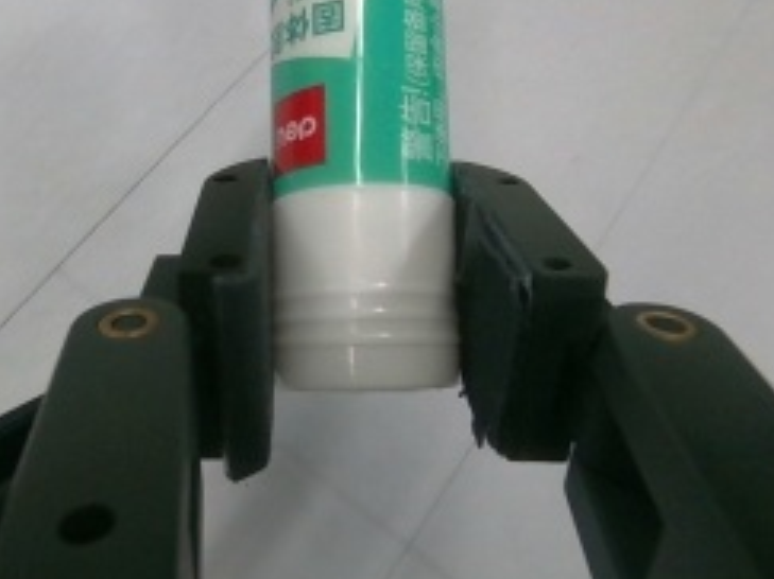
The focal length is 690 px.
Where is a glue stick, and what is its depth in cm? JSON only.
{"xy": [364, 316], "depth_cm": 8.3}
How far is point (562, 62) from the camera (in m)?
0.176
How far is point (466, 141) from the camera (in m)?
0.166
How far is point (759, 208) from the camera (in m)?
0.170
